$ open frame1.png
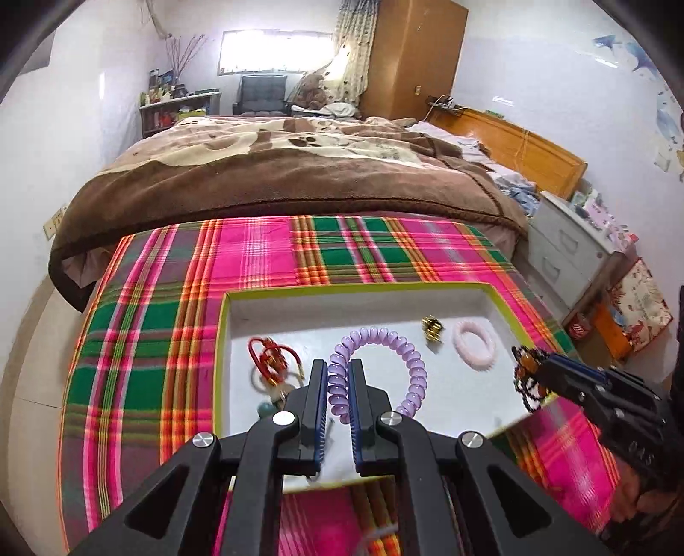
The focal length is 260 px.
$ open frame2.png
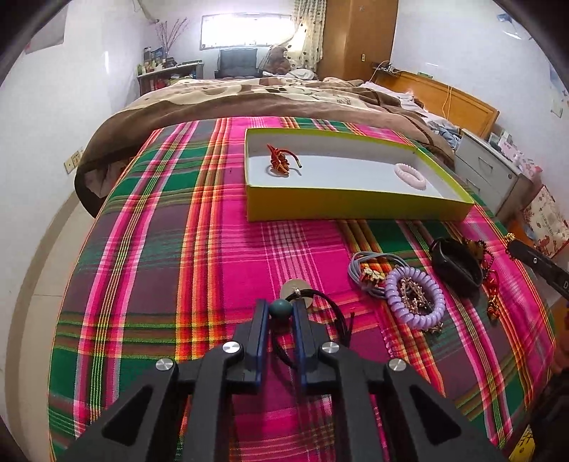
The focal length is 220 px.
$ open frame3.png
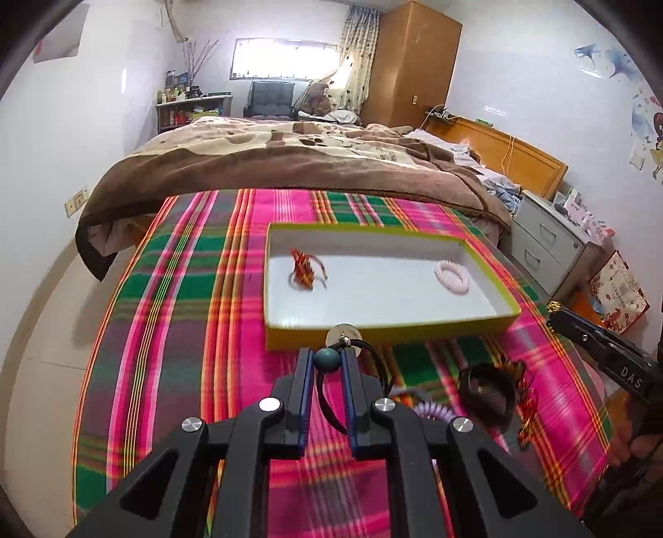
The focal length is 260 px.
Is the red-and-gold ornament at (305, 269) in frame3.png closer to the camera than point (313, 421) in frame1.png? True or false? False
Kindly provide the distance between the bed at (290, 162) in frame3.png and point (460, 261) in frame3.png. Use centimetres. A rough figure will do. 63
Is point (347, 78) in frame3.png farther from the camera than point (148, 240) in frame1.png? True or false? True
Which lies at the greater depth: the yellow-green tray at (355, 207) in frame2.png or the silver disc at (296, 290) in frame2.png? yellow-green tray
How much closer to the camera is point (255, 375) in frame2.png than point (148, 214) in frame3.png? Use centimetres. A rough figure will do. 53
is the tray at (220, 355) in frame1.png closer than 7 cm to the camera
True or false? False
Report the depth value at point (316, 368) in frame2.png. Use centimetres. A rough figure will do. 7
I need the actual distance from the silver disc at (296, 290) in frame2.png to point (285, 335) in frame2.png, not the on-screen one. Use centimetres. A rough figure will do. 3
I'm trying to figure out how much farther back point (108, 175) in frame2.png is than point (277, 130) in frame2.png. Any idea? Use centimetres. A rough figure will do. 36
